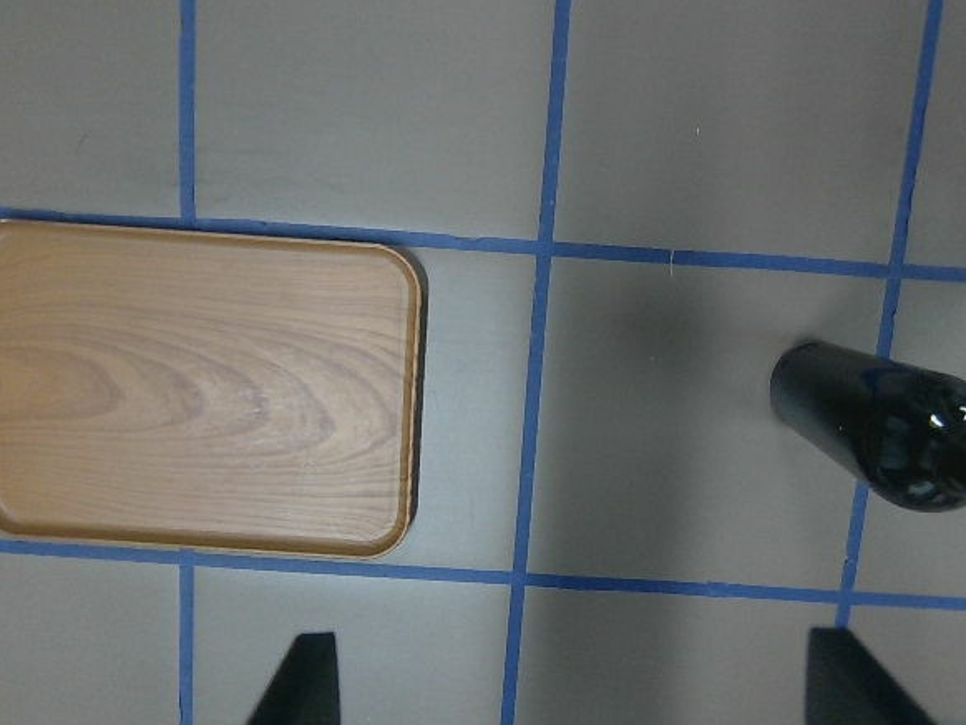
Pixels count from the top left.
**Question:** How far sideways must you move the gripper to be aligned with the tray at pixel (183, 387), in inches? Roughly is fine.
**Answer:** Left: 9in.

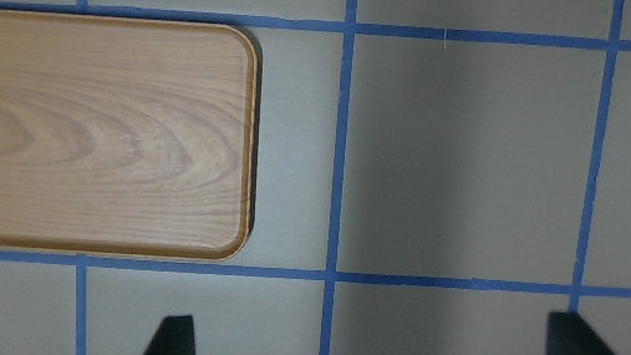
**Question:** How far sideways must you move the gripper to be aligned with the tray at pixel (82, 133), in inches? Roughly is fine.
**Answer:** Left: 9in.

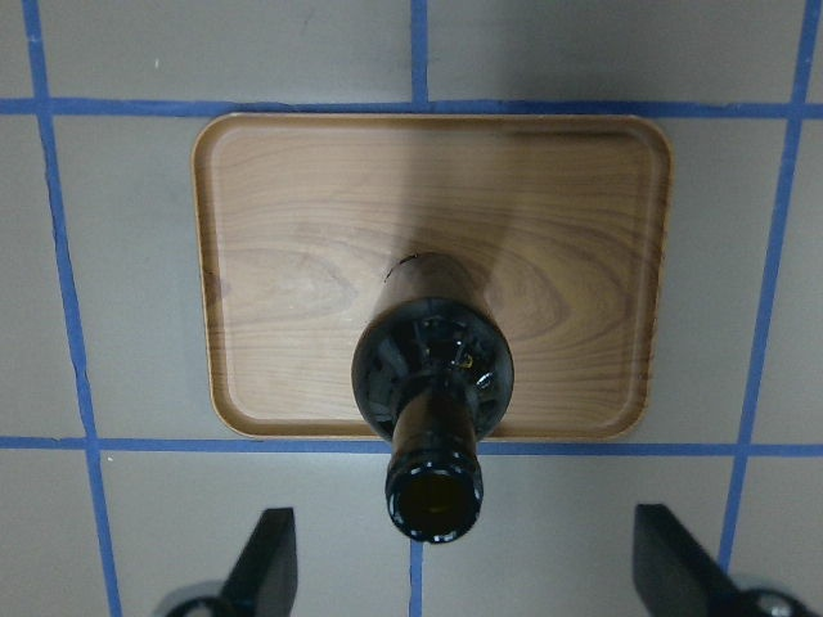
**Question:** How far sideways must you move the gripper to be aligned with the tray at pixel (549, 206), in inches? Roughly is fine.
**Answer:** Right: 3in.

